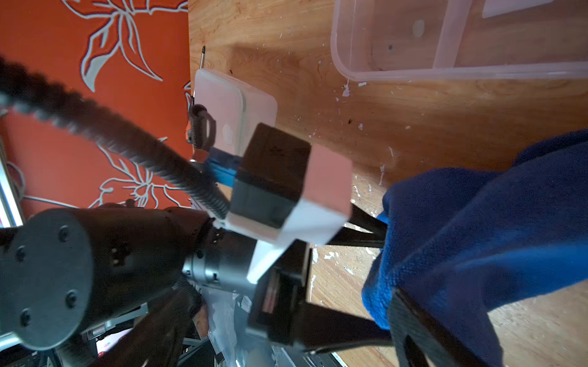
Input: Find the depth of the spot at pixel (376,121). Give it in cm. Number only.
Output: 23.2
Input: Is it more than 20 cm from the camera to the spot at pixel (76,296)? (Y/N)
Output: N
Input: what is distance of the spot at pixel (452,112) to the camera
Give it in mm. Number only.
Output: 182
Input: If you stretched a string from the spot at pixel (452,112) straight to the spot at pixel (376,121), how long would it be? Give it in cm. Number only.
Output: 6.8
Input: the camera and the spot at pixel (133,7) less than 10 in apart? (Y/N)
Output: N
